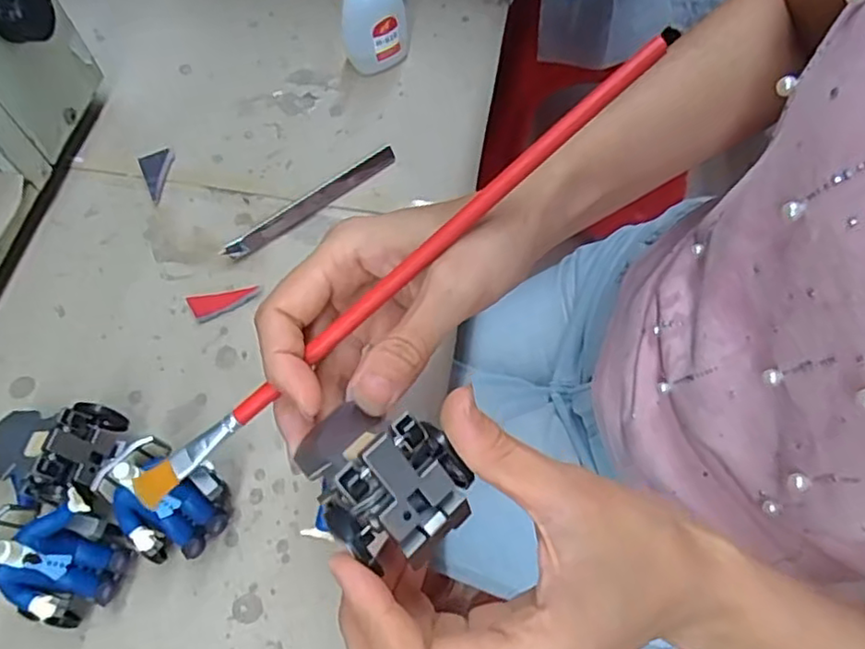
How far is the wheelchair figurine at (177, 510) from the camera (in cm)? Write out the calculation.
Edges: (121, 442), (204, 549)
Real size across the view ≈ 6.4 cm
Size in the image = √((204 − 121)² + (549 − 442)²) = 135 px
Focal length ≈ 640 px
Distance = focal length × real size ÷ size in the image = 640 × 6.4 ÷ 135 = 30.3 cm
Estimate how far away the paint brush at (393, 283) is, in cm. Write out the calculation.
Edges: (138, 500), (669, 31)
Real size across the view ≈ 26.7 cm
Size in the image = √((669 − 138)² + (500 − 31)²) = 708 px
Distance = focal length × real size ÷ size in the image = 640 × 26.7 ÷ 708 = 24.1 cm
